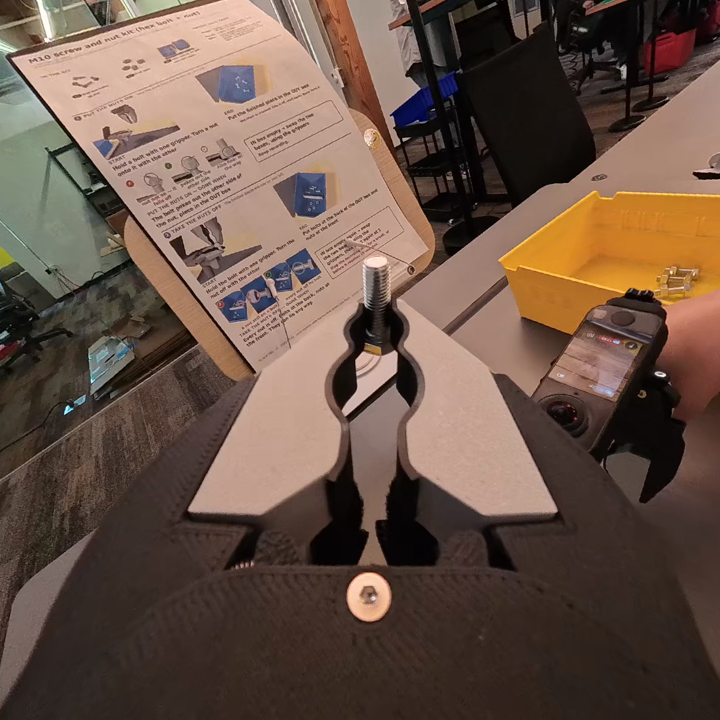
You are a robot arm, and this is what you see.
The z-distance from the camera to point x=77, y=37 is 420 millimetres.
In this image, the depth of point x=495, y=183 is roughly 2846 millimetres.
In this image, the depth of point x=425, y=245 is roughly 507 millimetres.
